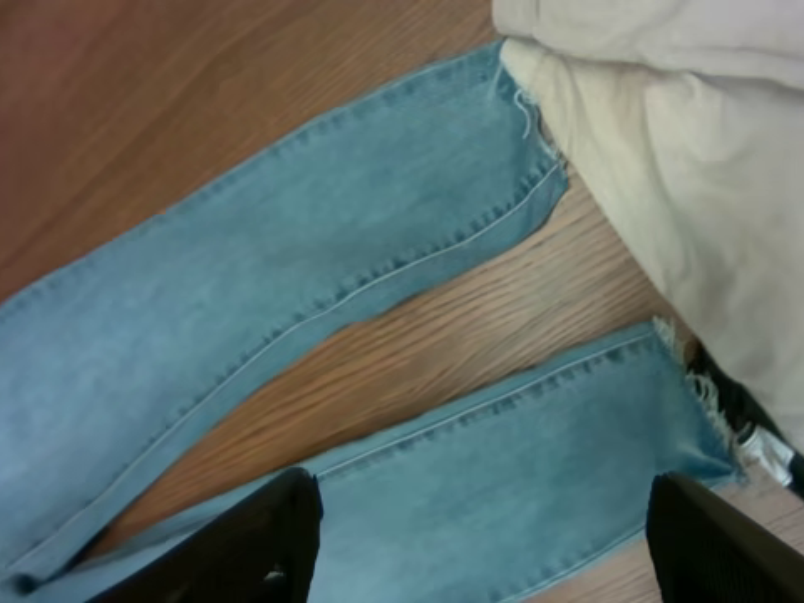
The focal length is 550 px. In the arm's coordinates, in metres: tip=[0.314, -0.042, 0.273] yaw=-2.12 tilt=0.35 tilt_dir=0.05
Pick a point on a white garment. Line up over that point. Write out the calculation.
White garment: pixel (786, 133)
Spot straight below the gripper: (569, 294)
Gap right in the image: about 0.120 m
Gap up in the image: about 0.099 m
Image right, in the arm's axes = (cos(yaw), sin(yaw)) = (cos(-2.12), sin(-2.12)) = (-0.522, -0.853)
Image up, in the arm's axes = (-sin(yaw), cos(yaw)) = (0.853, -0.522)
Move = gap right * image right + gap up * image up = 0.120 * (-0.522, -0.853) + 0.099 * (0.853, -0.522) = (0.022, -0.154) m
Target = tip + move = (0.314, -0.042) + (0.022, -0.154) = (0.336, -0.196) m
Distance to move = sqrt(0.022^2 + (-0.154)^2) = 0.156 m
Lined up already (within 0.02 m)? 0.156 >= 0.02, so no
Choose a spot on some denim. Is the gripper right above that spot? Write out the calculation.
Denim: pixel (411, 183)
Spot straight below the gripper: (569, 294)
Gap right in the image: about -0.113 m
Gap up in the image: about 0.076 m
Image right, in the arm's axes = (cos(yaw), sin(yaw)) = (cos(-2.12), sin(-2.12)) = (-0.522, -0.853)
Image up, in the arm's axes = (-sin(yaw), cos(yaw)) = (0.853, -0.522)
Move = gap right * image right + gap up * image up = -0.113 * (-0.522, -0.853) + 0.076 * (0.853, -0.522) = (0.124, 0.057) m
Target = tip + move = (0.314, -0.042) + (0.124, 0.057) = (0.438, 0.015) m
Distance to move = sqrt(0.124^2 + 0.057^2) = 0.136 m
Lined up (within 0.02 m)? 0.136 >= 0.02, so no
